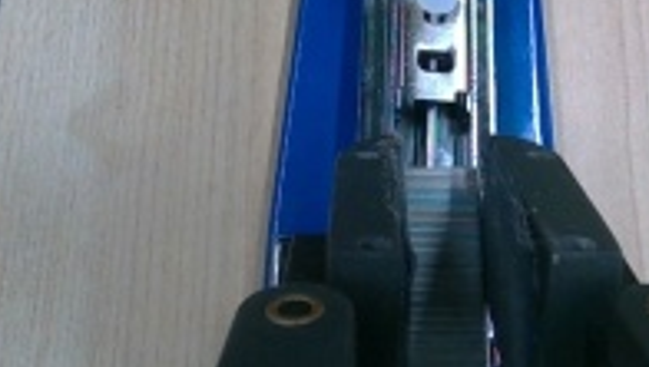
The depth at the point at column 458, row 209 is 4 inches.
Seen from the camera, the staple strip at column 445, row 295 lies at a depth of 4 inches.
Going straight from the point at column 336, row 120 to the staple strip at column 445, row 295 covers 2 inches.
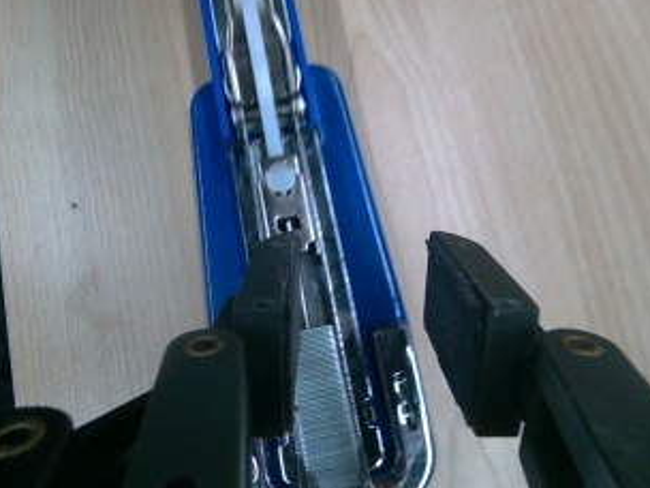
The depth at the metal magazine at column 304, row 217 is 5 inches.
Seen from the camera, the point at column 351, row 307 lies at a depth of 5 inches.
Going straight from the point at column 565, row 307 to the metal magazine at column 304, row 217 covers 4 inches.
